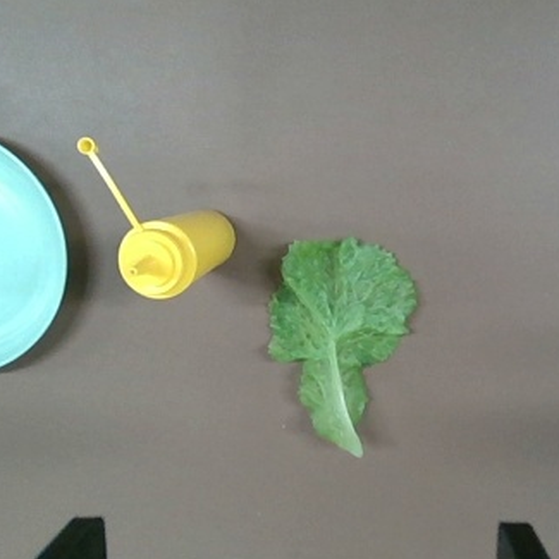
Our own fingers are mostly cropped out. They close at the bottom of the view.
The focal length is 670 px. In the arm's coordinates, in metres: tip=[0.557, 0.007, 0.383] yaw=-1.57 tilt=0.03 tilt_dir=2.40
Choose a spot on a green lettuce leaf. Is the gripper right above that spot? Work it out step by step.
Green lettuce leaf: pixel (344, 300)
Where the gripper would land: (343, 306)
Offset right in the image ≈ 0.001 m
Offset up in the image ≈ 0.005 m
Image right, in the arm's axes = (cos(yaw), sin(yaw)) = (cos(-1.57), sin(-1.57)) = (0.001, -1.000)
Image up, in the arm's axes = (-sin(yaw), cos(yaw)) = (1.000, 0.001)
Move = offset right * image right + offset up * image up = 0.001 * (0.001, -1.000) + 0.005 * (1.000, 0.001) = (0.005, -0.001) m
Goal = tip + move = (0.557, 0.007) + (0.005, -0.001) = (0.562, 0.006) m
Length of the move = sqrt(0.005^2 + (-0.001)^2) = 0.005 m
Lined up (within 0.02 m)? 0.005 < 0.02, so yes
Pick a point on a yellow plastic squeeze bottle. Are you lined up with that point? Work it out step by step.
Yellow plastic squeeze bottle: pixel (169, 253)
Where the gripper would land: (343, 306)
Offset right in the image ≈ -0.098 m
Offset up in the image ≈ 0.053 m
Image right, in the arm's axes = (cos(yaw), sin(yaw)) = (cos(-1.57), sin(-1.57)) = (0.001, -1.000)
Image up, in the arm's axes = (-sin(yaw), cos(yaw)) = (1.000, 0.001)
Move = offset right * image right + offset up * image up = -0.098 * (0.001, -1.000) + 0.053 * (1.000, 0.001) = (0.053, 0.098) m
Goal = tip + move = (0.557, 0.007) + (0.053, 0.098) = (0.610, 0.105) m
Length of the move = sqrt(0.053^2 + 0.098^2) = 0.111 m
Lined up (within 0.02 m)? 0.111 >= 0.02, so no
